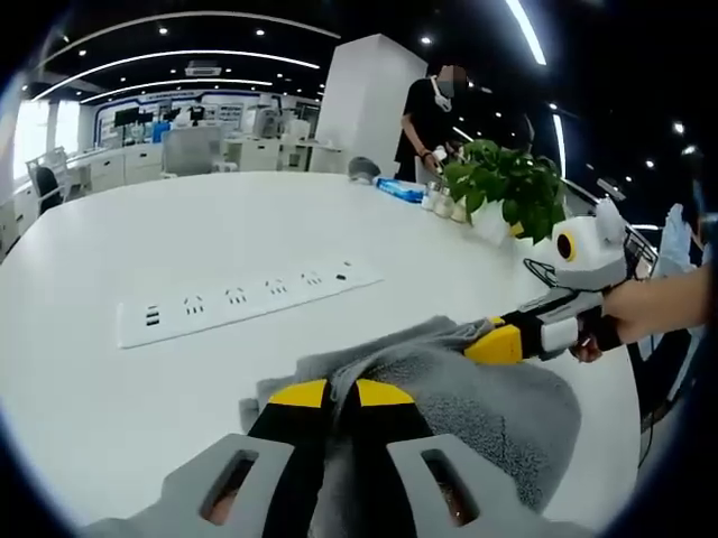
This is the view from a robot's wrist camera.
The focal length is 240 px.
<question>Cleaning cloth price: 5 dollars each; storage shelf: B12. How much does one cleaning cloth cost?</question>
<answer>One cleaning cloth costs 5 dollars.</answer>
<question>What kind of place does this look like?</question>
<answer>An office with a white table</answer>
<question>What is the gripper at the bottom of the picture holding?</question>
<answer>It is holding a piece of grey cloth that looks like a towel.</answer>
<question>Distance from camera to the flush socket strip at (247, 300): does it exceed 30 centimetres? True or false?</question>
<answer>false</answer>
<question>How far would I have to move to get from the towel at (494, 404) to the flush socket strip at (247, 300) in a straight line? Give it in cm.</question>
<answer>around 21.6 centimetres</answer>
<question>which is nearer, point (250, 454) or the towel at (494, 404)</question>
<answer>point (250, 454)</answer>
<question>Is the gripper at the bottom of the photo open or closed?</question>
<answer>It is mostly closed, with its yellow tips pinched close together.</answer>
